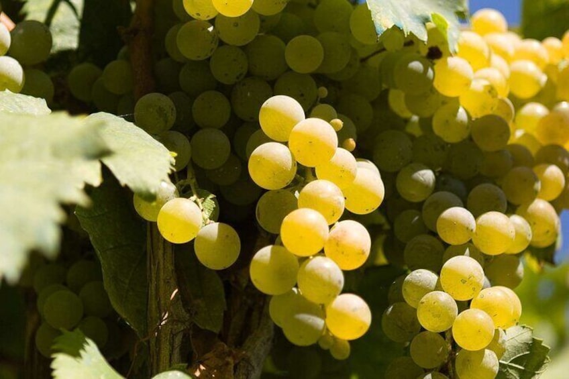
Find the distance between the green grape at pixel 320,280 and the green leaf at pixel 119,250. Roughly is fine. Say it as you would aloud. Ninety-two millimetres
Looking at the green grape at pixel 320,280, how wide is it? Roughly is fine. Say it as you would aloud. Fourteen millimetres
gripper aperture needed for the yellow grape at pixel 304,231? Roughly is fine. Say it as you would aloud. Fourteen millimetres
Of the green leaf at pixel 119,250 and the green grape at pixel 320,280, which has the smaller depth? The green grape
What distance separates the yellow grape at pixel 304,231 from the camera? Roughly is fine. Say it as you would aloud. Three hundred fifty-three millimetres
